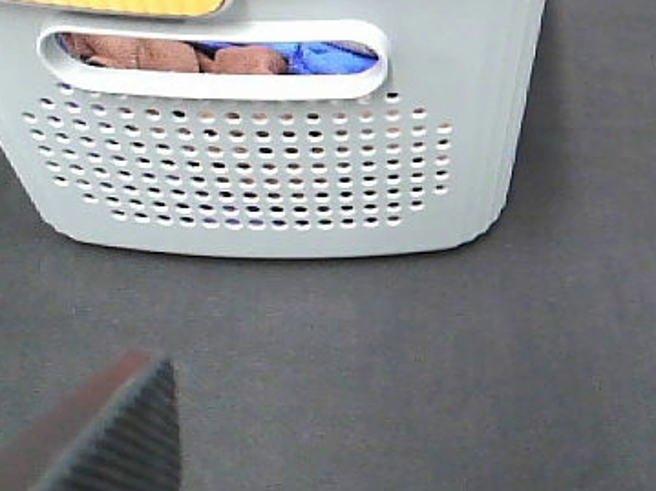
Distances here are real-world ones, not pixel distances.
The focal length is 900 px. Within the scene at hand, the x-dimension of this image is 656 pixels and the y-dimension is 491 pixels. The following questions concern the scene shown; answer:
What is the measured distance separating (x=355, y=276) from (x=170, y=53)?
14.0cm

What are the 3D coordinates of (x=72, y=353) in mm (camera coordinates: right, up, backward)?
(-111, -46, -416)

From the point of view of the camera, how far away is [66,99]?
34.8 cm

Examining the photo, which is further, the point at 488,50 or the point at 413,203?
the point at 413,203

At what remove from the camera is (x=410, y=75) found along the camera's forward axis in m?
0.323

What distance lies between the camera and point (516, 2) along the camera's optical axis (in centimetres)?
30.2

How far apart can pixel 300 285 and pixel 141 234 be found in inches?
2.98

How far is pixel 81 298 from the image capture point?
433 mm

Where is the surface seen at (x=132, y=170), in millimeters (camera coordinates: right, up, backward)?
(-80, 31, -382)

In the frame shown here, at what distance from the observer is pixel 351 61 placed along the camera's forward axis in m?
0.425

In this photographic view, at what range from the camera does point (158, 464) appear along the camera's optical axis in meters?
0.115

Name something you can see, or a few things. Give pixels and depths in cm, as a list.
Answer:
- bright blue cloth [302, 55]: 42.9 cm
- grey perforated basket [284, 161]: 36.4 cm
- brown cloth [137, 55]: 44.2 cm

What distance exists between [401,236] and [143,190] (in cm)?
11.5

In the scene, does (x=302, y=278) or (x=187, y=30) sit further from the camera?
(x=302, y=278)

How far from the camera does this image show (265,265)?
437 mm

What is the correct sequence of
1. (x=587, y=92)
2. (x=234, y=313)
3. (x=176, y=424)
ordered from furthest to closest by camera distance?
(x=587, y=92) > (x=234, y=313) > (x=176, y=424)

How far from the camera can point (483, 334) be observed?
0.406 m
